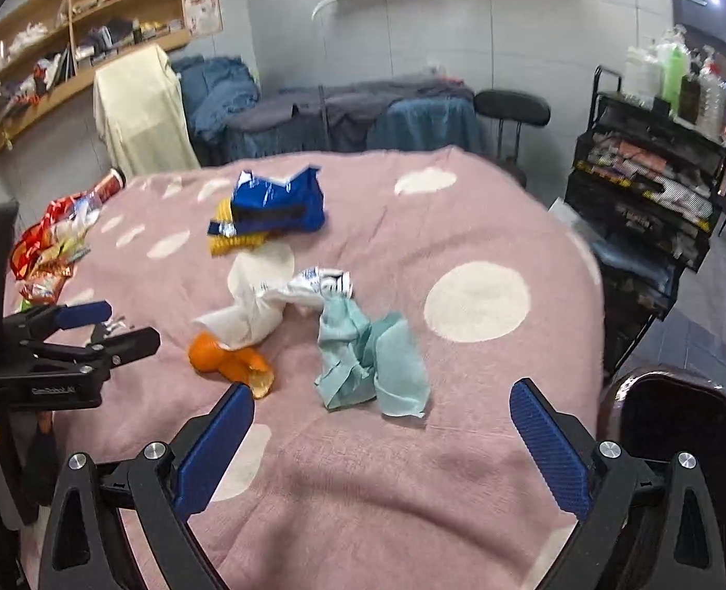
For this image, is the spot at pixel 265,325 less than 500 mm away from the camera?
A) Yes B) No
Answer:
A)
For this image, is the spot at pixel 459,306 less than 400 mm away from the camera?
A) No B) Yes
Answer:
B)
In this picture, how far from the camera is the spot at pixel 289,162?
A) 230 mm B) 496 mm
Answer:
B)
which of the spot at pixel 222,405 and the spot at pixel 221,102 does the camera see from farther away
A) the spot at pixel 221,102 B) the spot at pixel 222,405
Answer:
A)
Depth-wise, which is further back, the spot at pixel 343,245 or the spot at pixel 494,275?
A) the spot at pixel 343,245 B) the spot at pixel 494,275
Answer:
A)
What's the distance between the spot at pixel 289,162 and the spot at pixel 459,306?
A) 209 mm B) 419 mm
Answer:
B)
